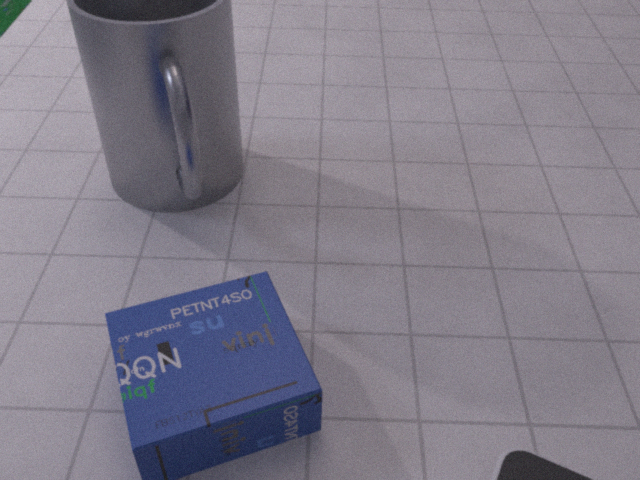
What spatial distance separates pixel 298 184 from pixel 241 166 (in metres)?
0.04

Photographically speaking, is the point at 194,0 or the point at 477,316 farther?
the point at 194,0

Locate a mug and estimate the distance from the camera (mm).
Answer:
(143, 103), 322 mm

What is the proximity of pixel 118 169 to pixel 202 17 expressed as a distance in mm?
101

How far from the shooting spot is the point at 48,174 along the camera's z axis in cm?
39.3

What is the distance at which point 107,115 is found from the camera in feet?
1.10

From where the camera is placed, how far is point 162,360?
258mm

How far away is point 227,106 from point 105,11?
8.4 cm

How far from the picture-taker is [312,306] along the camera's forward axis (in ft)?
1.05

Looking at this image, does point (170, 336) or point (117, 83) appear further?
point (117, 83)

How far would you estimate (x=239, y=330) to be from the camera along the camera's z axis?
0.886 feet

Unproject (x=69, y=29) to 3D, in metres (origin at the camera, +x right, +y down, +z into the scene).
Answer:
(-0.205, -0.172, 0.536)

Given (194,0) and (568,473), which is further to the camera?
(194,0)

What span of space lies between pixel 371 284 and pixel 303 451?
0.10 metres

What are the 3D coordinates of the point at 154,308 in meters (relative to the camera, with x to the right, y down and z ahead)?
(-0.070, 0.029, 0.278)

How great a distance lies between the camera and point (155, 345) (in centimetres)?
26.4

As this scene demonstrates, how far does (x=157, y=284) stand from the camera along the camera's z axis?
0.33m

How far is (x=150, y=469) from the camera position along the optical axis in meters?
0.24
